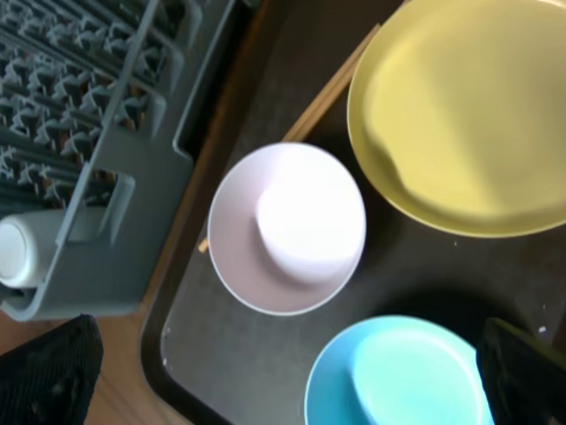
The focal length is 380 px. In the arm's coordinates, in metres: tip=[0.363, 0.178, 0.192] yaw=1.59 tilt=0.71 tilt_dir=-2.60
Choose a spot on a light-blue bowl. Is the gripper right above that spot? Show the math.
Light-blue bowl: pixel (394, 376)
Where the gripper would land: (395, 304)
Gap right in the image ≈ -0.002 m
Gap up in the image ≈ -0.049 m
Image right, in the arm's axes = (cos(yaw), sin(yaw)) = (cos(1.59), sin(1.59)) = (-0.019, 1.000)
Image up, in the arm's axes = (-sin(yaw), cos(yaw)) = (-1.000, -0.019)
Move = gap right * image right + gap up * image up = -0.002 * (-0.019, 1.000) + (-0.049) * (-1.000, -0.019) = (0.049, -0.001) m
New position = tip + move = (0.363, 0.178) + (0.049, -0.001) = (0.412, 0.177) m
Length of the move = sqrt(0.049^2 + (-0.001)^2) = 0.049 m
Lined up (within 0.02 m)? 0.049 >= 0.02, so no
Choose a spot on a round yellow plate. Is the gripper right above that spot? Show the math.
Round yellow plate: pixel (506, 99)
Where the gripper would land: (395, 304)
Gap right in the image ≈ 0.082 m
Gap up in the image ≈ 0.139 m
Image right, in the arm's axes = (cos(yaw), sin(yaw)) = (cos(1.59), sin(1.59)) = (-0.019, 1.000)
Image up, in the arm's axes = (-sin(yaw), cos(yaw)) = (-1.000, -0.019)
Move = gap right * image right + gap up * image up = 0.082 * (-0.019, 1.000) + 0.139 * (-1.000, -0.019) = (-0.141, 0.079) m
New position = tip + move = (0.363, 0.178) + (-0.141, 0.079) = (0.222, 0.257) m
Length of the move = sqrt((-0.141)^2 + 0.079^2) = 0.162 m
Lined up (within 0.02 m)? 0.162 >= 0.02, so no
